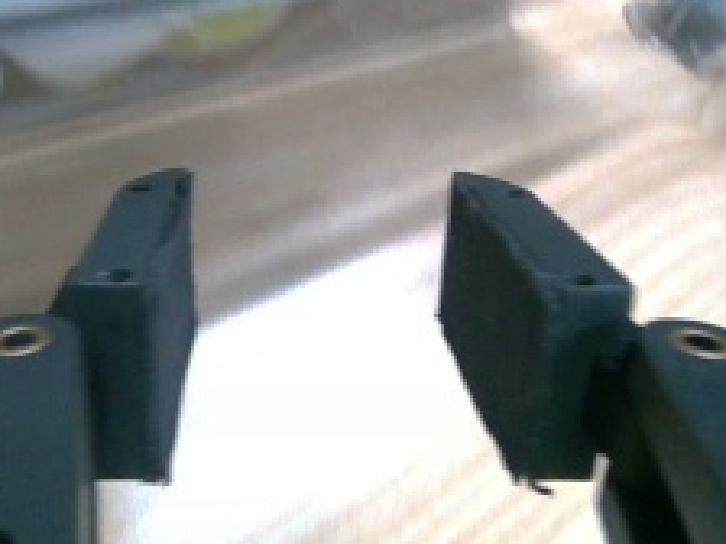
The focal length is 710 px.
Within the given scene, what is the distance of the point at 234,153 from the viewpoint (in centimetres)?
19.4

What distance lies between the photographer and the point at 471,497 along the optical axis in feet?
0.547

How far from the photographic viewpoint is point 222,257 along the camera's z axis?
0.175 meters

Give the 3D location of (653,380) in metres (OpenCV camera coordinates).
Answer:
(0.028, 0.010, 0.073)

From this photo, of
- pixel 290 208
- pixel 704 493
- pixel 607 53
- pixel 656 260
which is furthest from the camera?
pixel 607 53

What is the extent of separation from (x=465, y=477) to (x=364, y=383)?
31 millimetres

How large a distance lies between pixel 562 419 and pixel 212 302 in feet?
0.336

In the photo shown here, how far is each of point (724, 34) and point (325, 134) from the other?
0.633ft

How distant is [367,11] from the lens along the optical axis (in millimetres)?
184

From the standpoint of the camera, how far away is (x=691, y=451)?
0.065m

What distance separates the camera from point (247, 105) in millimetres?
204

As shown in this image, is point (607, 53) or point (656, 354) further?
point (607, 53)

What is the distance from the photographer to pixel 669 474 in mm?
68

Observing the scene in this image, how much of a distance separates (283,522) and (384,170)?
0.352 ft

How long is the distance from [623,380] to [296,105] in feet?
0.506

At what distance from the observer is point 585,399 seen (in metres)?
0.083

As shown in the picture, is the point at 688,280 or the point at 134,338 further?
the point at 688,280

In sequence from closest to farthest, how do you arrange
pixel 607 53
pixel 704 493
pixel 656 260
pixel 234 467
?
pixel 704 493 → pixel 234 467 → pixel 656 260 → pixel 607 53

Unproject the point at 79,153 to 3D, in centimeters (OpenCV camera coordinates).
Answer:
(-7.3, -3.1, 17.4)

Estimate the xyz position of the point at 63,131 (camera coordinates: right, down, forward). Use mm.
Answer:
(-78, -37, 174)

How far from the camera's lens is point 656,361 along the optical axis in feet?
0.241

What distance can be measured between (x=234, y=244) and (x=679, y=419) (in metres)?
0.128

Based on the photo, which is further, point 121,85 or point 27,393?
point 121,85
